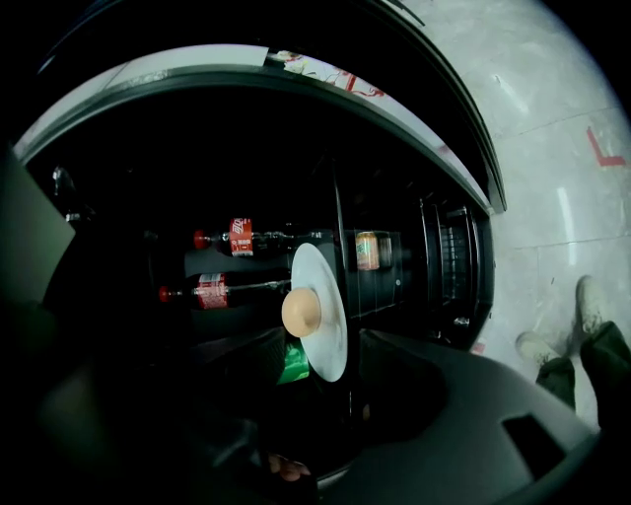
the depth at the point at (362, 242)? 0.442 m.
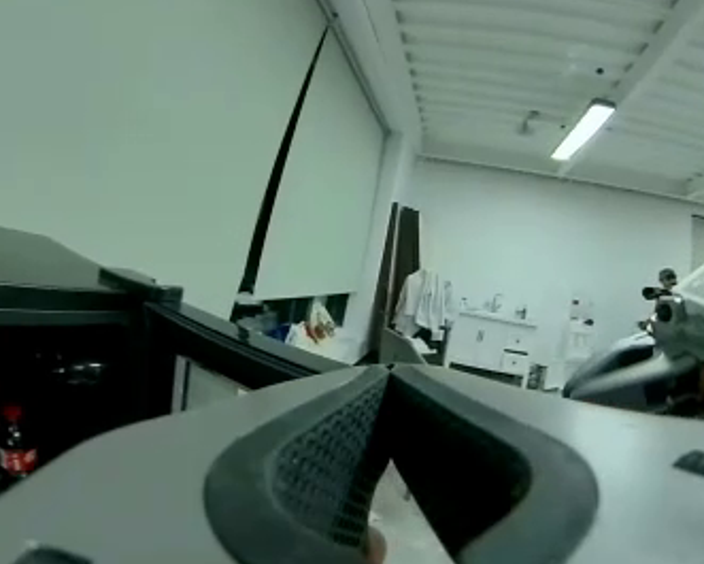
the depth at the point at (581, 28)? 1.386 m.
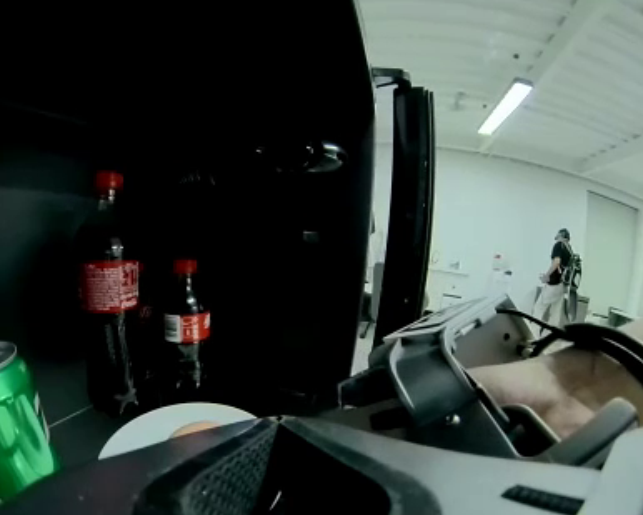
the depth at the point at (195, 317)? 0.252 m.
